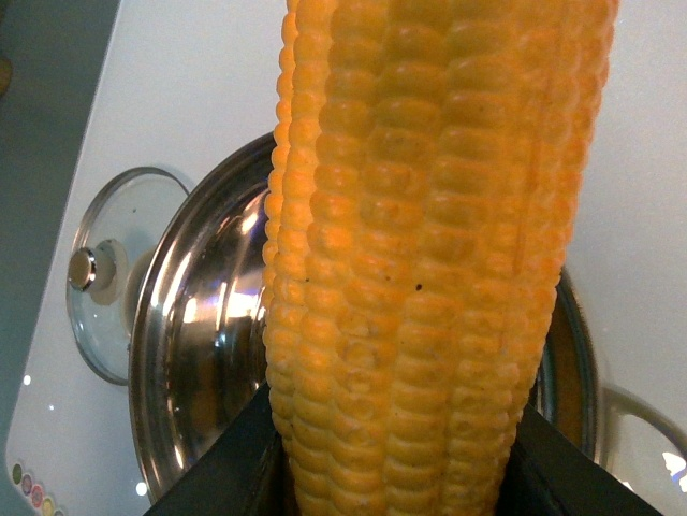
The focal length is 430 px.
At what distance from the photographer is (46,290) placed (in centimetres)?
55.2

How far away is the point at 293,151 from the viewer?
0.214ft

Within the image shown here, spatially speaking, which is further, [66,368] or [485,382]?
[66,368]

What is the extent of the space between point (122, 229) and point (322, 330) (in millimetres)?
471

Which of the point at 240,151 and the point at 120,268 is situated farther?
the point at 120,268

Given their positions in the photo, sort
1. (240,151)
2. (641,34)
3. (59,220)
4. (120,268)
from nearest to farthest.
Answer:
(240,151) < (641,34) < (120,268) < (59,220)

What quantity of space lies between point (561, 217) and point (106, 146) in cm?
57.6

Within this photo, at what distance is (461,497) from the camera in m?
0.07

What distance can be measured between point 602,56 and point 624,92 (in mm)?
275

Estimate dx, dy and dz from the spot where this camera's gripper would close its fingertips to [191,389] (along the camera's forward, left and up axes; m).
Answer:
(0.161, 0.101, -0.055)

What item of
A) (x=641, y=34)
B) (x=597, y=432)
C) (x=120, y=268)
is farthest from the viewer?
(x=120, y=268)

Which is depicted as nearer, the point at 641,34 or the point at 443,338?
the point at 443,338

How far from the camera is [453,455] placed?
2.54 inches

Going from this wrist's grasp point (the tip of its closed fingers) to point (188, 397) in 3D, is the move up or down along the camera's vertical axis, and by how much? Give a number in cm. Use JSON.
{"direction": "down", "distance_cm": 5.9}

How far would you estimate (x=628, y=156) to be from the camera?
0.27 metres

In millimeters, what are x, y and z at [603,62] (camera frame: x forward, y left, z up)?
(62, -38, 29)

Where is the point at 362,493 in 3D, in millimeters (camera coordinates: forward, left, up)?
(65, -3, -35)

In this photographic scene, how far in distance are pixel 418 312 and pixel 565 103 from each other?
3.5 centimetres

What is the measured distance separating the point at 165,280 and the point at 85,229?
1.077ft

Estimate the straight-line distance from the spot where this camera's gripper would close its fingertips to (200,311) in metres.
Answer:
0.19

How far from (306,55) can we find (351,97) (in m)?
0.01

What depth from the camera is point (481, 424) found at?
0.06m

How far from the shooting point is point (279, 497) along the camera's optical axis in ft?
0.23

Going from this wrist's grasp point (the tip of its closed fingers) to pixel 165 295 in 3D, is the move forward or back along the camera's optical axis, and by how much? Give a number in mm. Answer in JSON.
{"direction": "forward", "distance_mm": 153}

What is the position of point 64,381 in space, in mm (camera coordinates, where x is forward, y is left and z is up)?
(512, 338, -143)

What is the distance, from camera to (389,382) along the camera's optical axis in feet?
0.20

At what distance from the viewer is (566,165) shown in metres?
0.06
